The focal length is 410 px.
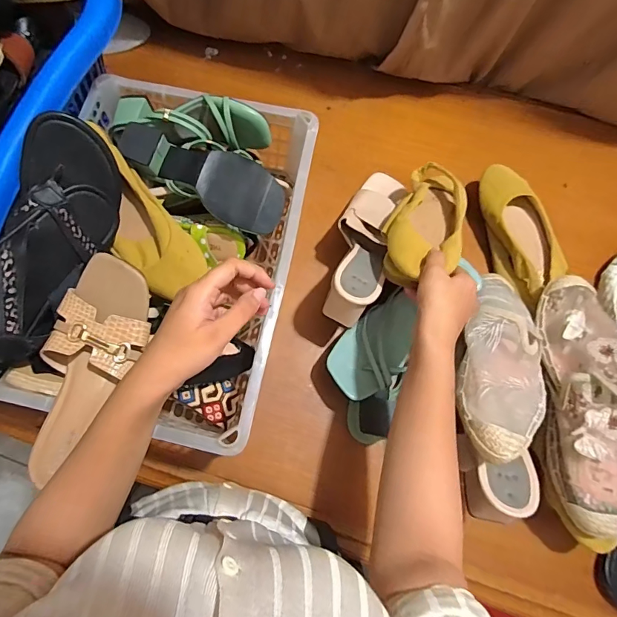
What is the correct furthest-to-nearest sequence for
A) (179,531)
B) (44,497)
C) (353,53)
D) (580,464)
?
(353,53)
(580,464)
(44,497)
(179,531)

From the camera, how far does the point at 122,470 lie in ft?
1.056

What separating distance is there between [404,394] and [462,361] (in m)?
0.114

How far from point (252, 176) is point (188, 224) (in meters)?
0.107

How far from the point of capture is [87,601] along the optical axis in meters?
0.222

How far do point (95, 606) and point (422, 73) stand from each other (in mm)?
808

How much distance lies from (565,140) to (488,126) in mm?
132

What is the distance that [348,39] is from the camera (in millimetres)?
662

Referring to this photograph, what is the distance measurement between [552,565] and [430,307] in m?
0.396

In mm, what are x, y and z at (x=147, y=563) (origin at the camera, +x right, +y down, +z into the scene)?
(-97, 151, 247)

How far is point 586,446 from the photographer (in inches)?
19.92

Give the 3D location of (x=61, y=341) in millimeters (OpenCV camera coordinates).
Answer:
(-248, 33, 392)

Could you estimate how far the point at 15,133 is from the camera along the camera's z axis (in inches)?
16.07

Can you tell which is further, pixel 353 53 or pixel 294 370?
pixel 353 53

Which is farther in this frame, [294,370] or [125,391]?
[294,370]

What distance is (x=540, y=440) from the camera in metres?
0.576

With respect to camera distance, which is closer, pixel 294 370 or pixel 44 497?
pixel 44 497

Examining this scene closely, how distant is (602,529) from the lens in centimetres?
50.1

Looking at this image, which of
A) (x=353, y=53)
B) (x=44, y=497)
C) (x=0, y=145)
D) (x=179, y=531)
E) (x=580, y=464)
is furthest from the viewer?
(x=353, y=53)

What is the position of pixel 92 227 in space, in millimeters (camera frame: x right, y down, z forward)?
(-245, -92, 438)

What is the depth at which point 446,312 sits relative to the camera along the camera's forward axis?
42.9cm

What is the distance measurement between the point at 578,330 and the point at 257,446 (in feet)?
1.383

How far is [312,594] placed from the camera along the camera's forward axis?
0.255 metres
